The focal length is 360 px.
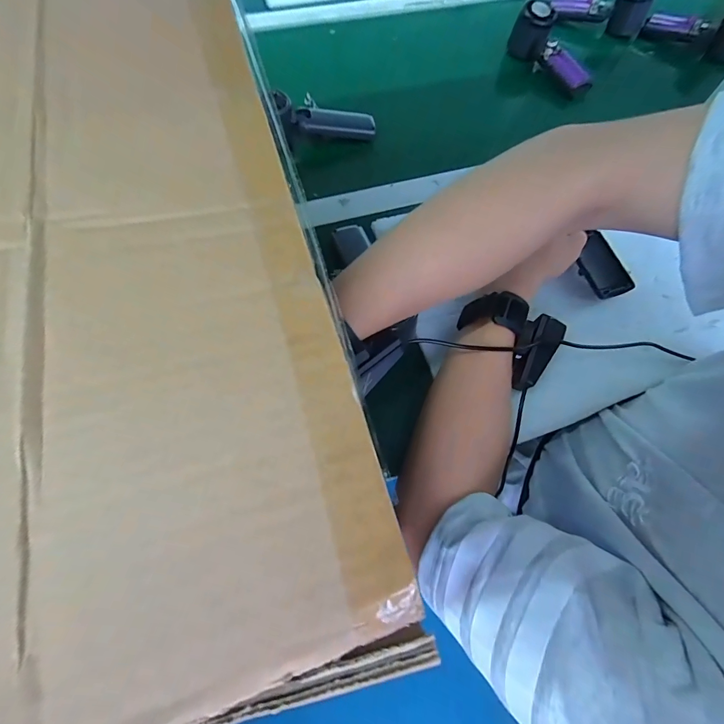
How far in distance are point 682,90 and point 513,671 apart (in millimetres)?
947

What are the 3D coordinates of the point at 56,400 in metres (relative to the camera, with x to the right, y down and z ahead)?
(-0.099, 0.012, 0.118)

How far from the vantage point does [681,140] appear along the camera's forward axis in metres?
0.20

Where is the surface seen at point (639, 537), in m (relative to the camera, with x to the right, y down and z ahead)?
(0.162, 0.103, 0.212)

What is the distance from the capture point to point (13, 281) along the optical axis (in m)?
0.13

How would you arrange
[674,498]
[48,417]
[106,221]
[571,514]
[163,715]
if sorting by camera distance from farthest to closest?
[571,514], [674,498], [106,221], [48,417], [163,715]

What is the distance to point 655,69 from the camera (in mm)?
649

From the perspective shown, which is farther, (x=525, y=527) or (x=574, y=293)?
(x=574, y=293)

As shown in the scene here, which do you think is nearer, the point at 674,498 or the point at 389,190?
the point at 674,498

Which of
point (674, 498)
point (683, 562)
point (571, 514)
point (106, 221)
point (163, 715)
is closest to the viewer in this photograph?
point (163, 715)

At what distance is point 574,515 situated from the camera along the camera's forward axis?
270mm

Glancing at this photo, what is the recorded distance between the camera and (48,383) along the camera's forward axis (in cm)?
12.0

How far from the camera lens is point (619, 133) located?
0.23 m

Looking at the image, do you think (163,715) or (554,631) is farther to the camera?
(554,631)

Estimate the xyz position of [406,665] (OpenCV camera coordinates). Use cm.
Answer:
(1.2, 8.4, 10.1)

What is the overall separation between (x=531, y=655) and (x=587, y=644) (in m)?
0.03

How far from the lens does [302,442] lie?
0.12m

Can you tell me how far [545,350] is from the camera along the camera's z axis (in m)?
0.32

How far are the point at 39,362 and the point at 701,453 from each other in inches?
12.65

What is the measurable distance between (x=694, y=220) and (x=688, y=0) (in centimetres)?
104.9

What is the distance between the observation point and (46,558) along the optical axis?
10.1 centimetres

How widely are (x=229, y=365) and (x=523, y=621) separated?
0.630 ft

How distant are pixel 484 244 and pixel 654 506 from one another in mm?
189
